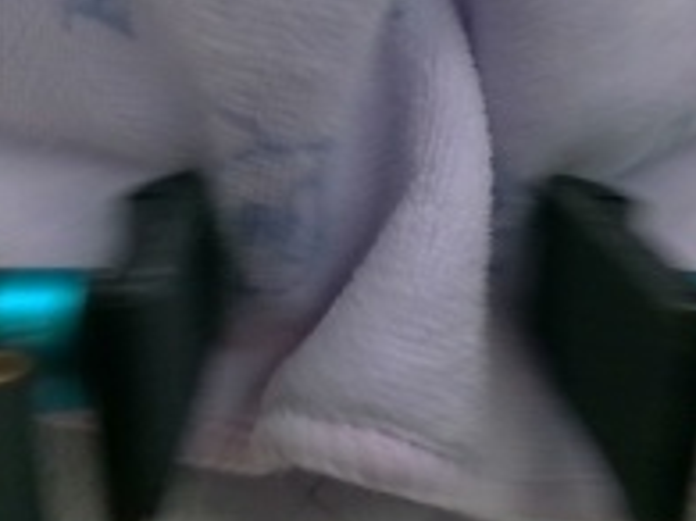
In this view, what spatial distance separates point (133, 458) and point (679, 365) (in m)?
0.050

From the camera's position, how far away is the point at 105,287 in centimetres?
7.0

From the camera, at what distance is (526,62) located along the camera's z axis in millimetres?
84

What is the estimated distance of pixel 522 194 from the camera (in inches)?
3.68

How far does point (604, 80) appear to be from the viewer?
0.086 m

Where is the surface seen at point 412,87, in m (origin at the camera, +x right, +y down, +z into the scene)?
(0.007, -0.018, 0.081)

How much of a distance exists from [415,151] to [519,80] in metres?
0.015

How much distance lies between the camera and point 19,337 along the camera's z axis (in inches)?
2.73

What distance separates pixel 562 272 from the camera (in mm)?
89

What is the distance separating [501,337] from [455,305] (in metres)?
0.018

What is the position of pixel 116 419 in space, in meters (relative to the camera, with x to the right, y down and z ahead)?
(-0.022, 0.015, 0.072)

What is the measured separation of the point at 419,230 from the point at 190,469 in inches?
1.92

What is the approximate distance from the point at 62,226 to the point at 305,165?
30mm

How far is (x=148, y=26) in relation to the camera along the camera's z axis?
7.6 centimetres

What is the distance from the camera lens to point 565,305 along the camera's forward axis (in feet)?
0.294

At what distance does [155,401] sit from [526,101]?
5.1 centimetres

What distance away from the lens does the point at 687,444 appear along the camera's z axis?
7.5cm

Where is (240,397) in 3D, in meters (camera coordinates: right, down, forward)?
(-0.013, 0.016, 0.091)
